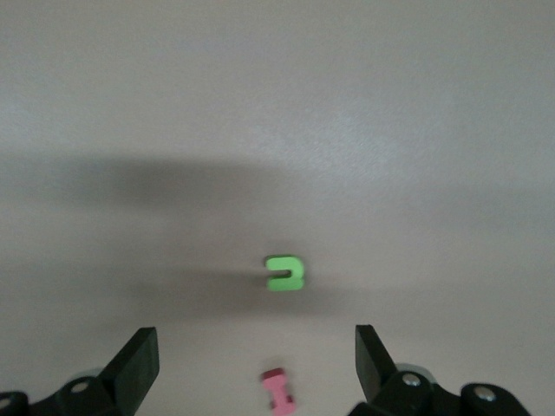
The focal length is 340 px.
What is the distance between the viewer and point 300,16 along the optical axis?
0.213 metres

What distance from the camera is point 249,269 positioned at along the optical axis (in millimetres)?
231

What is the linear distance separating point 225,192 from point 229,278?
0.059 metres

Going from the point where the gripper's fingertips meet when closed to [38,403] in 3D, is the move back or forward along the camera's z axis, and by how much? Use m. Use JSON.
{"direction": "back", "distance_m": 0.060}

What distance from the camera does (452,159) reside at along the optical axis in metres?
0.230

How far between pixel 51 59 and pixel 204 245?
15.0 centimetres

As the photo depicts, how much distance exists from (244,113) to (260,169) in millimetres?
37

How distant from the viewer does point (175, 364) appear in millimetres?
236

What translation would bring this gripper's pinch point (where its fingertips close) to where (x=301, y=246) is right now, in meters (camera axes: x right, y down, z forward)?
(0.026, -0.034, 0.068)

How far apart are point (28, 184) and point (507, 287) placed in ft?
1.115

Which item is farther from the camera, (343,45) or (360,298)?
(360,298)

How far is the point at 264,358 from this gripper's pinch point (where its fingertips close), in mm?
90

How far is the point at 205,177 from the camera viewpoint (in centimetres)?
22.1

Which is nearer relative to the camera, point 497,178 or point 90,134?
point 90,134

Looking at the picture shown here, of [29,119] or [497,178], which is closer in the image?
[29,119]

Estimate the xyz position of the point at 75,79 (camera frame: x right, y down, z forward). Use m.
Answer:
(-0.128, -0.082, 0.209)

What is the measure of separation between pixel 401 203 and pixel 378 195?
0.017 m

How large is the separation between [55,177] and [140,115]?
6.9 cm

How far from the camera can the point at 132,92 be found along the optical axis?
8.35 inches

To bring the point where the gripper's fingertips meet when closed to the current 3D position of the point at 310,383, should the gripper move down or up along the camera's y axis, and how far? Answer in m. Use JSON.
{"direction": "down", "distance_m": 0.068}

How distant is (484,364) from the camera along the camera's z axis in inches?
9.89

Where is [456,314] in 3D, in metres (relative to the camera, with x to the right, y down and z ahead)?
(0.130, 0.077, 0.245)

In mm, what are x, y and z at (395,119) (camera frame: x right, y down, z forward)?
(78, -61, 224)

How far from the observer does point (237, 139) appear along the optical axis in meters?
0.220

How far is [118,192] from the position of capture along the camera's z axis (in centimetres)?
21.9
